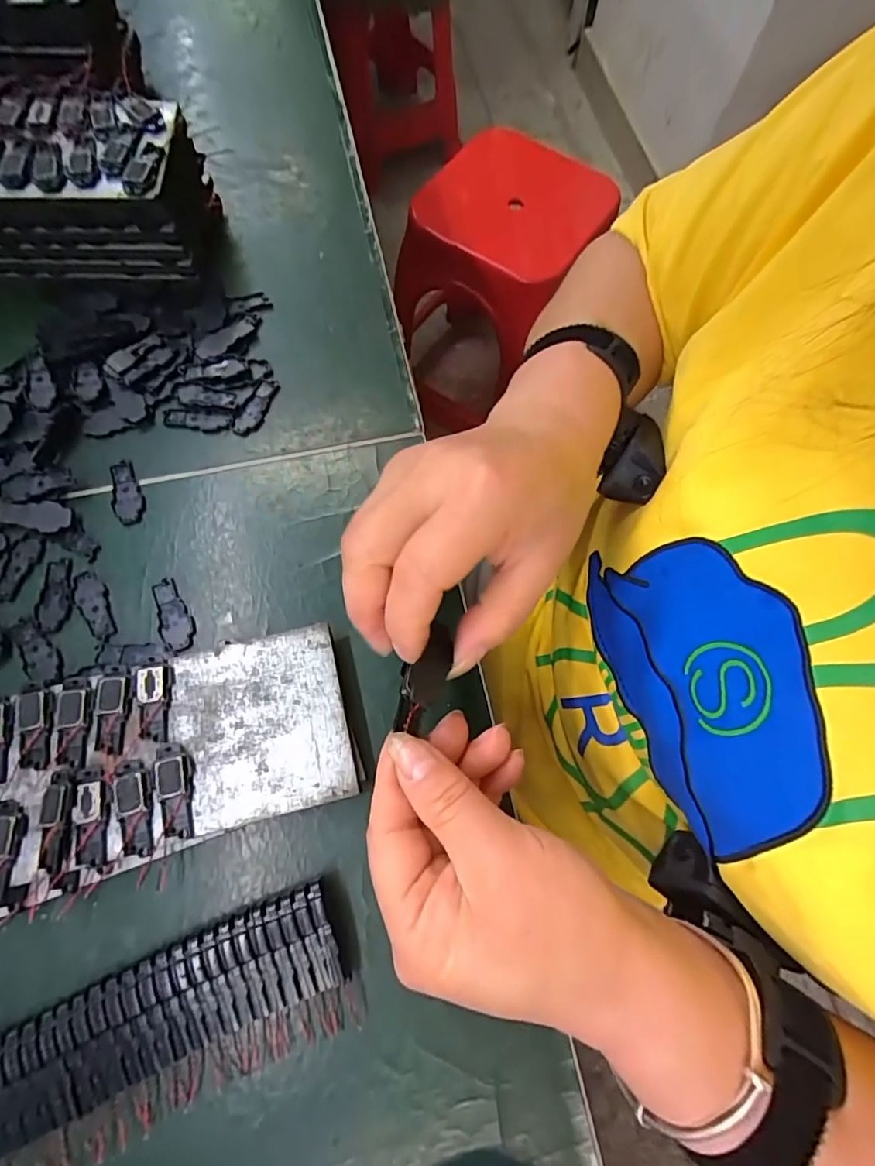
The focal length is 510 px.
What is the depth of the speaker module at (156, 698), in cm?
23.3
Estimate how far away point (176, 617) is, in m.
0.26
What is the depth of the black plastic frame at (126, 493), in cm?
28.7
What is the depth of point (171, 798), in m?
0.22
